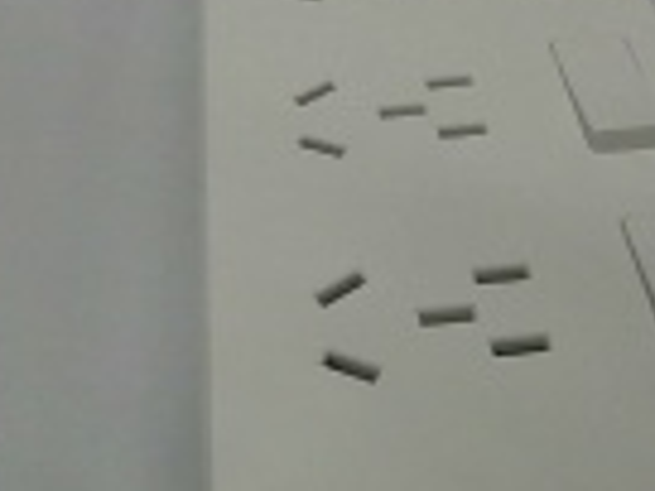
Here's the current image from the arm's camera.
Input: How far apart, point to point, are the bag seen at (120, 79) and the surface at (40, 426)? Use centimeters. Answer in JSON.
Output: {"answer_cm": null}
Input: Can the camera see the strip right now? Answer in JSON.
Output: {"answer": true}
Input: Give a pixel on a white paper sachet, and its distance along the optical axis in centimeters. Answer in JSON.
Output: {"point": null, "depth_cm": null}
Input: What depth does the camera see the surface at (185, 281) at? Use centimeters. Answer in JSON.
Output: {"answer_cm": 18.5}
